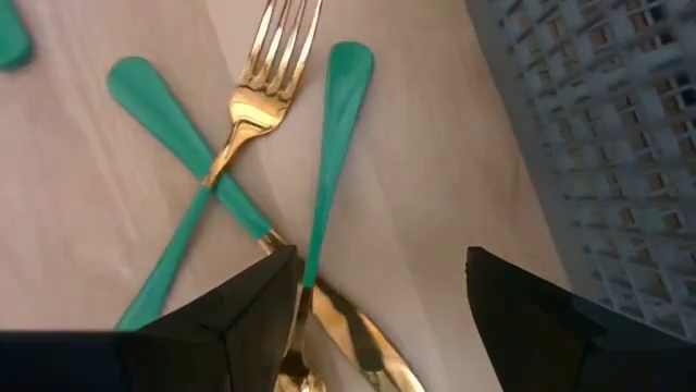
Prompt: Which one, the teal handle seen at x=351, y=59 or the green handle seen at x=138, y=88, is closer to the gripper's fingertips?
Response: The teal handle.

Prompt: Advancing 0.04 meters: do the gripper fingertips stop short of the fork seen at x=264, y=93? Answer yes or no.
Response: Yes.

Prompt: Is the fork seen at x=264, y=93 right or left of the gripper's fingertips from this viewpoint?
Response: Left.

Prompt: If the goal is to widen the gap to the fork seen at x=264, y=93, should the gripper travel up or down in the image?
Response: Down.

